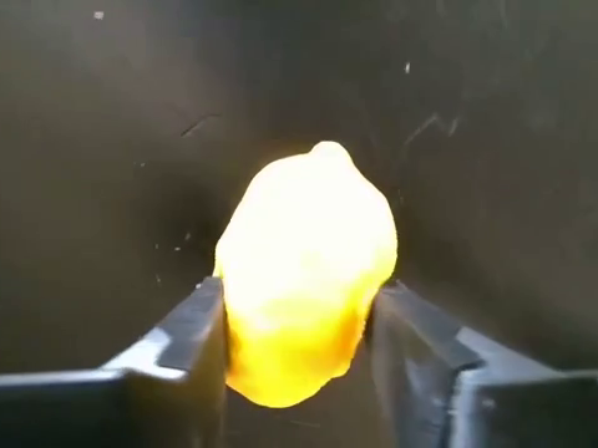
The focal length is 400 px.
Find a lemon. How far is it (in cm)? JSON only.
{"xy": [305, 248], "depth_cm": 9.7}
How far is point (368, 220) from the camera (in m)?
0.10
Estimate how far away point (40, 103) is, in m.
0.14
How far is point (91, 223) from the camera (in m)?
0.14
